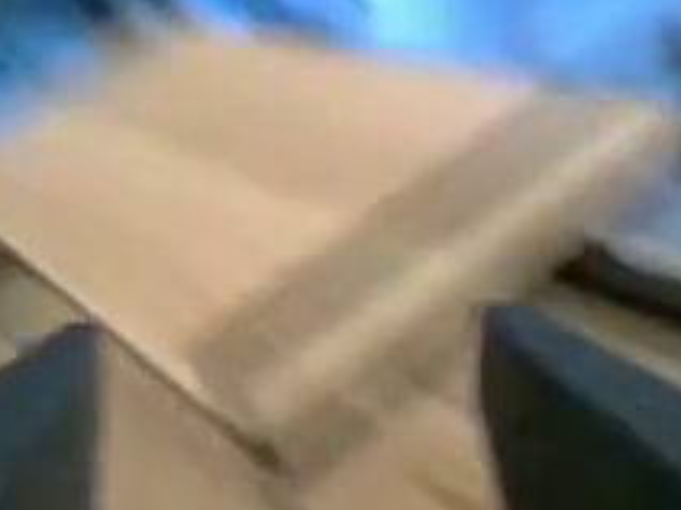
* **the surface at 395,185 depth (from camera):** 0.36 meters
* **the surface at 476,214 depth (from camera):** 0.34 meters
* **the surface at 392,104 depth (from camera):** 0.41 meters
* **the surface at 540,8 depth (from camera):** 2.66 meters
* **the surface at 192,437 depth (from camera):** 0.52 meters
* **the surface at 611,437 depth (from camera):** 0.08 meters
